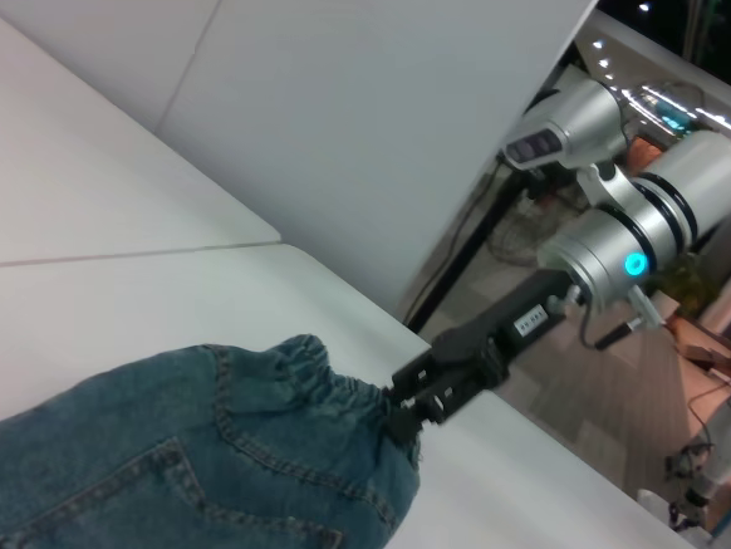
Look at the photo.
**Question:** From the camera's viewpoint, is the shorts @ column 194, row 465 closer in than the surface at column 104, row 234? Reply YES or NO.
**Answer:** YES

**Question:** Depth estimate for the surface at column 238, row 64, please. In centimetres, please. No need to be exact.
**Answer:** Roughly 94 centimetres.

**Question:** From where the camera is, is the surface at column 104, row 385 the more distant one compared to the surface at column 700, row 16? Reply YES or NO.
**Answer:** NO

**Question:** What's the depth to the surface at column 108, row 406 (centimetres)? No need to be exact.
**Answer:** The depth is 39 centimetres.

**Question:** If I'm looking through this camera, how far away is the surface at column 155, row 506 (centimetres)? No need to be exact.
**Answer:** Looks like 36 centimetres.

